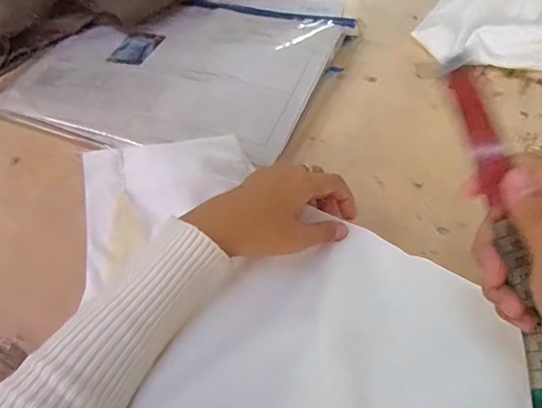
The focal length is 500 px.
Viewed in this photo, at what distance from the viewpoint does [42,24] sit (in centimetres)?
57.3

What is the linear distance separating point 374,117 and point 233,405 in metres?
0.301

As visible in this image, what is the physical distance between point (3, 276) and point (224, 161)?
199mm

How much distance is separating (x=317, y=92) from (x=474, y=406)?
321 mm

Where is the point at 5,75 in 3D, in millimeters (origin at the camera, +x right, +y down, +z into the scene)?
(-282, -133, 565)

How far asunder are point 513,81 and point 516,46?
0.119 ft

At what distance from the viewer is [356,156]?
451 mm

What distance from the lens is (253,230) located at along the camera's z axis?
1.098 ft

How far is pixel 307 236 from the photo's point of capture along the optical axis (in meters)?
0.353

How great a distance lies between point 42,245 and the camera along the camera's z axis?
411 mm

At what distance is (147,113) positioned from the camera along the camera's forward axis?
481mm

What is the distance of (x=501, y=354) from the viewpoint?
0.306 m

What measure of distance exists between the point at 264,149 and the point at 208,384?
21.6 centimetres

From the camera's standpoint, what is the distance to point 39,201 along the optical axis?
44.5 centimetres

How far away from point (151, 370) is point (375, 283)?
0.162 metres

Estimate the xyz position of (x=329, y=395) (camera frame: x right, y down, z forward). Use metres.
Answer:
(0.037, 0.120, 0.297)

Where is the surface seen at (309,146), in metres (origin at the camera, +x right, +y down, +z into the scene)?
(0.037, -0.050, 0.458)

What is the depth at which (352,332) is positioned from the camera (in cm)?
32.2
